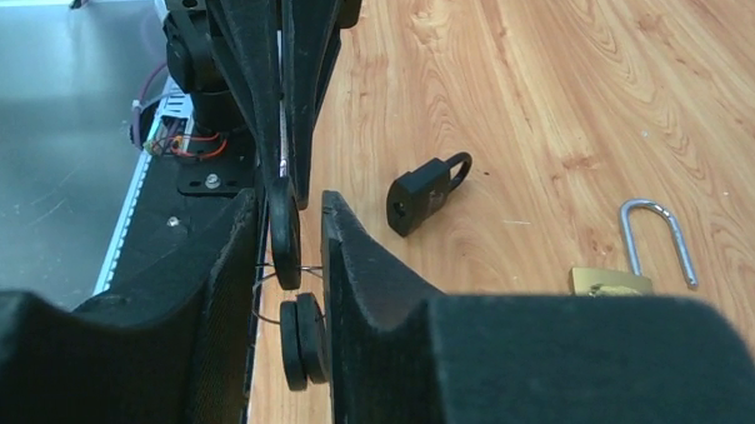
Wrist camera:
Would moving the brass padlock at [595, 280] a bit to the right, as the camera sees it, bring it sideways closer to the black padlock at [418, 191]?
No.
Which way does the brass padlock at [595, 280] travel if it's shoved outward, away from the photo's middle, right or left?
Right.
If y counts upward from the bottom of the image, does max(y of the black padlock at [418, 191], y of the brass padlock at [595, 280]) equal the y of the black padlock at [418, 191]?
Yes.
